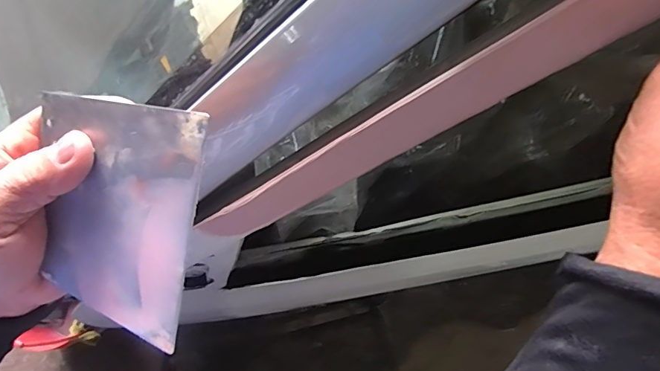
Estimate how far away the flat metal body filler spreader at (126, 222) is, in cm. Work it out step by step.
Edges: (160, 106), (161, 351)
Real size ≈ 11.9 cm
Size in the image = √((161 − 160)² + (351 − 106)²) = 245 px
Focal length ≈ 450 px
Depth = focal length × real size ÷ size in the image = 450 × 11.9 ÷ 245 = 21.9 cm
